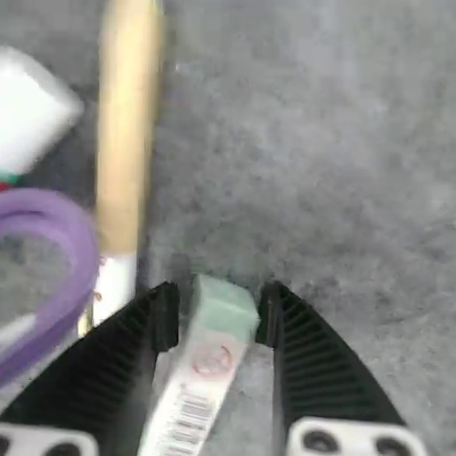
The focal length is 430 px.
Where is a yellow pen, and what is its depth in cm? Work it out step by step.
Location: (128, 123)
Edge pixels: (96, 165), (148, 169)
Apparent size = √((148 - 96)² + (169 - 165)²) = 52 px
Real size ≈ 1.3 cm
Distance from the camera = focal length · real size / apparent size = 430 · 1.3 / 52 = 10.8 cm
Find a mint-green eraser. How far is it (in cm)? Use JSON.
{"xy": [206, 361], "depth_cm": 11.7}
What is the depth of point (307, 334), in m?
0.104
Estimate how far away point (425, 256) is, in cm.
12.2
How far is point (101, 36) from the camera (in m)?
0.111
